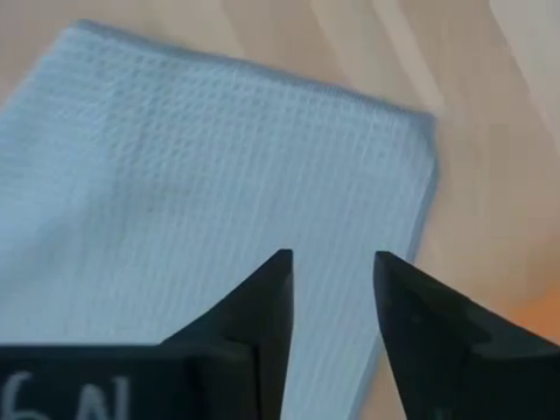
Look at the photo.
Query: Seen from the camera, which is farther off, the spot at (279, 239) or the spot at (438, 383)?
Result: The spot at (279, 239).
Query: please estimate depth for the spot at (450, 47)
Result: 218 millimeters.
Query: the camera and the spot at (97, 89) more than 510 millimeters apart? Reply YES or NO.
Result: NO.
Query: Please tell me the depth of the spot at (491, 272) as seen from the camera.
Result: 226 millimeters.
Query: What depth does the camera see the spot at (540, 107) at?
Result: 215 millimeters.
